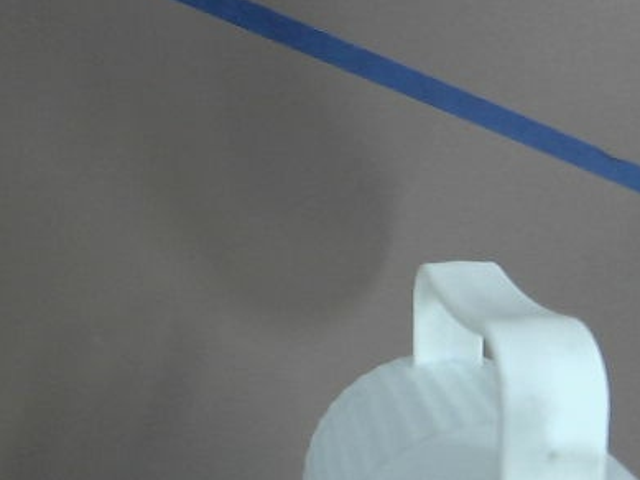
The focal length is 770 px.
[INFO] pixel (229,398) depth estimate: 12.0 inches
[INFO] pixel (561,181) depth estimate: 12.3 inches
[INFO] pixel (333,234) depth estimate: 11.8 inches
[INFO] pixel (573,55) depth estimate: 12.0 inches
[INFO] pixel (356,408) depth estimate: 7.7 inches
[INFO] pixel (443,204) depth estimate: 12.1 inches
